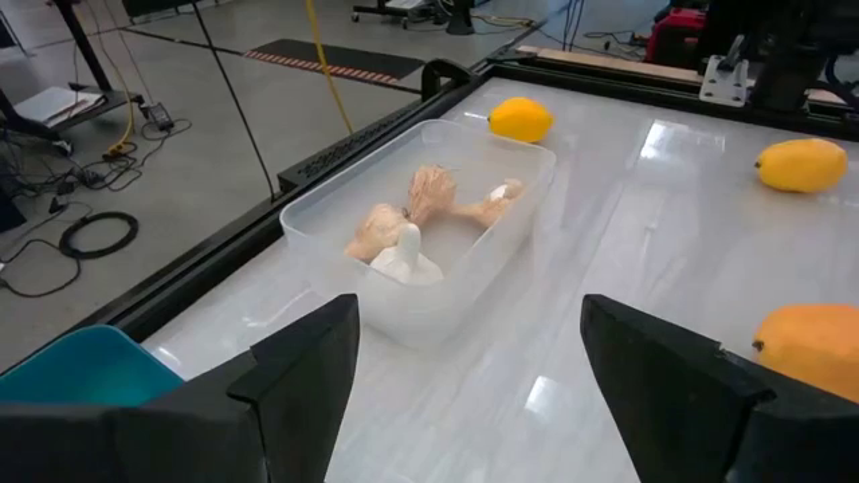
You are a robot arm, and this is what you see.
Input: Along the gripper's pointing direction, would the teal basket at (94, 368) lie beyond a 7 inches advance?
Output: no
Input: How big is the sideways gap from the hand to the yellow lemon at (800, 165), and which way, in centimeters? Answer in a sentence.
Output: Laterally, the yellow lemon at (800, 165) lies away from the gripper tips by 32.4 centimeters to the right.
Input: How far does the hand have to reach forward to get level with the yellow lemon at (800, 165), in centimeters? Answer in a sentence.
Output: The approach depth from the fingertips to the yellow lemon at (800, 165) is about 29.9 centimeters.
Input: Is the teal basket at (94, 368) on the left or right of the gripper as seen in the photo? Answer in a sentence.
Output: In the photo, the teal basket at (94, 368) is found to the left of the gripper.
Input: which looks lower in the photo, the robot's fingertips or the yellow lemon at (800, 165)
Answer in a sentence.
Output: The robot's fingertips are lower in the photo.
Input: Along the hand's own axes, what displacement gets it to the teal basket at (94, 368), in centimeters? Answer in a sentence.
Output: The fingertips will meet the teal basket at (94, 368) after a gripper-frame move of 18.3 centimeters to the left, 7.8 centimeters down and 8.8 centimeters forward.
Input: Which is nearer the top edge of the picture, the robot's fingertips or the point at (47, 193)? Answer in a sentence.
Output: The point at (47, 193) is closer to the top edge than the robot's fingertips.
